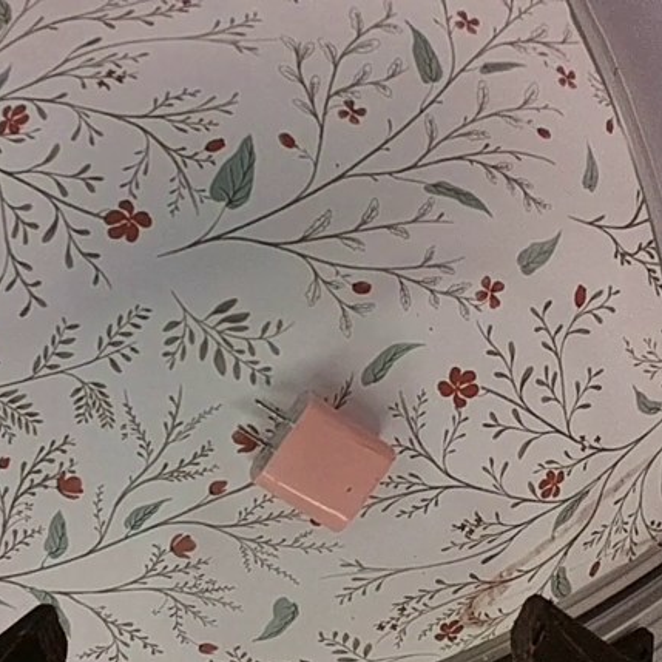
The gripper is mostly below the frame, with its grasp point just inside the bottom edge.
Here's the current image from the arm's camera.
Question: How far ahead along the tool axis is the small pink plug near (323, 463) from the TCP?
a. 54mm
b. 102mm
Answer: b

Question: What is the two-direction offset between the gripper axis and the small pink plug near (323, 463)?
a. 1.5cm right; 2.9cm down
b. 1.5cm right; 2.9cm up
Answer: a

